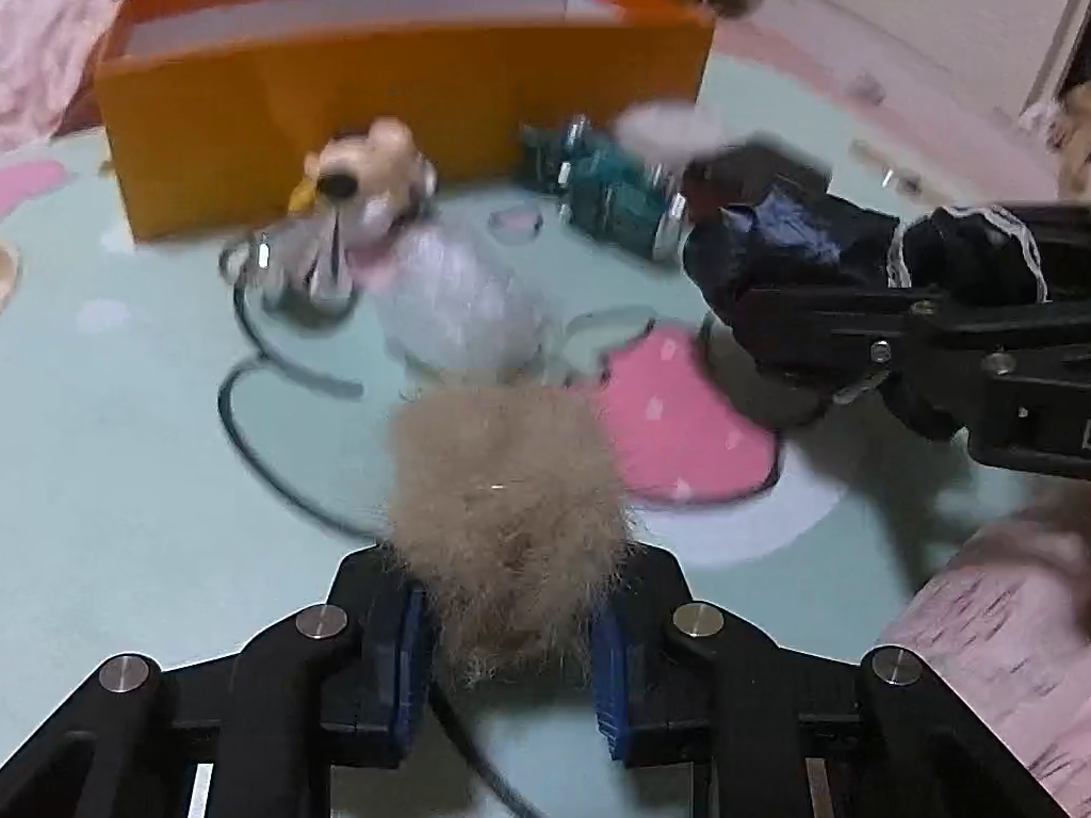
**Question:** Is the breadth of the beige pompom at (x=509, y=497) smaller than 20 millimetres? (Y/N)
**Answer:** N

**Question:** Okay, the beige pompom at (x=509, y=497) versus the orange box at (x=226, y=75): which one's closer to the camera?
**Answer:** The beige pompom

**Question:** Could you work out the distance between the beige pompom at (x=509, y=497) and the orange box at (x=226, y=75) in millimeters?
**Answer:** 157 millimetres

